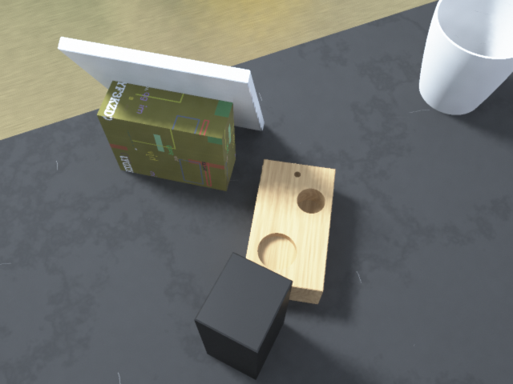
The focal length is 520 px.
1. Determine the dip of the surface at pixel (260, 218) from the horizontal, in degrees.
0
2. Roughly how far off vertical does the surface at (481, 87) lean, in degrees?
8
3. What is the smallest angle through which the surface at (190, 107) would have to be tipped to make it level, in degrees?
0
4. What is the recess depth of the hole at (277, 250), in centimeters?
0.6
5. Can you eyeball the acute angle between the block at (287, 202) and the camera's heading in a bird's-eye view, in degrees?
8
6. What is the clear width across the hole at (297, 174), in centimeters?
0.5
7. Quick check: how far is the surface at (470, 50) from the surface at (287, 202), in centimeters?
22.6
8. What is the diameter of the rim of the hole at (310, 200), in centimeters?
2.0
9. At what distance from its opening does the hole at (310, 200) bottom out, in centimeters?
1.8
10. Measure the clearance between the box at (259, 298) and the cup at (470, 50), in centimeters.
21.8
